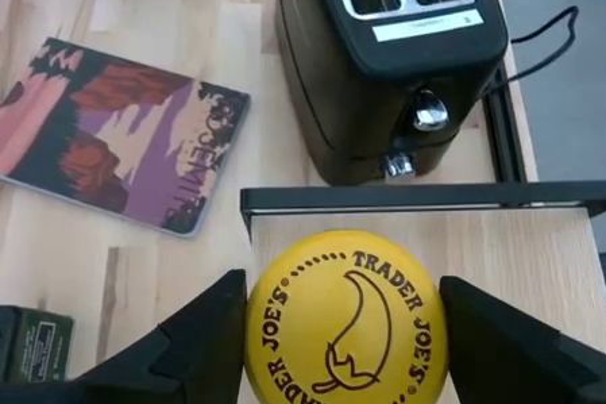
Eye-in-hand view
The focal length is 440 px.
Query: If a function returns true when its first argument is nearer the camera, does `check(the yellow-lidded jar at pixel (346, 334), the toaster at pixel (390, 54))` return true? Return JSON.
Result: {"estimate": "yes"}
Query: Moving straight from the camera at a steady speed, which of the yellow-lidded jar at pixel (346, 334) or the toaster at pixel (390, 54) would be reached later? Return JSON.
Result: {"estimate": "the toaster"}
